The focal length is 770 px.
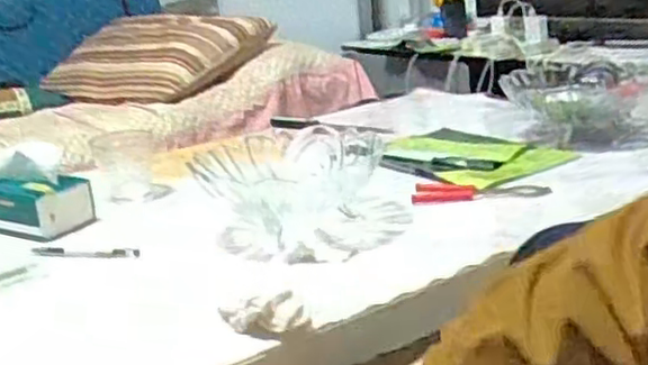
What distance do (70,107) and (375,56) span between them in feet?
3.415

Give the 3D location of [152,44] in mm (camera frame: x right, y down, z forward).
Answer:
(-492, -397, 2192)

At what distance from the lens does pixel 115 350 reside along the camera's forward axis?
2.729 ft

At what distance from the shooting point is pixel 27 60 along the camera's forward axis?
2667 mm

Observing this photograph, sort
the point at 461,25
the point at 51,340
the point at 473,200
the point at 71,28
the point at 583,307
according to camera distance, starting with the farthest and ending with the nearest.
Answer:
the point at 71,28, the point at 461,25, the point at 473,200, the point at 51,340, the point at 583,307

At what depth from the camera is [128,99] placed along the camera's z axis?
79.45 inches

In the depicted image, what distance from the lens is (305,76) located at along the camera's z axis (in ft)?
6.449

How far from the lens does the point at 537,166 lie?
40.02 inches

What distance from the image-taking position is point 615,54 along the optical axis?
187.6 cm

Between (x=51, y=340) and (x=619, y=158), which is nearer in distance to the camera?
(x=51, y=340)

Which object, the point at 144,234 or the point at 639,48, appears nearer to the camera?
the point at 144,234

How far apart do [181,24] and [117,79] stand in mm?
241

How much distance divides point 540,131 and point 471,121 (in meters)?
0.260

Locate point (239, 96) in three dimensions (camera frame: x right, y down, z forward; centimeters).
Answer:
(-21.0, -21.5, 189.5)

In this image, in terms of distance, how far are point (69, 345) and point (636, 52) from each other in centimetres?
144.9

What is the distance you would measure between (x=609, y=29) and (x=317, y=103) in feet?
2.632

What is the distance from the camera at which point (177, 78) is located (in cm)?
192.4

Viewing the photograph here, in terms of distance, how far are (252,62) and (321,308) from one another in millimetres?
1218

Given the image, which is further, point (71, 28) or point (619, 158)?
point (71, 28)

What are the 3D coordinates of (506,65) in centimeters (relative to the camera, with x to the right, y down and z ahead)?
(45.4, -29.1, 189.7)

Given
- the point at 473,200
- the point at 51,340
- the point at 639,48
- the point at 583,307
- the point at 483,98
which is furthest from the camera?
the point at 639,48

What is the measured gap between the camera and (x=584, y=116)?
1.067m

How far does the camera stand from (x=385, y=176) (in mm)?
1035
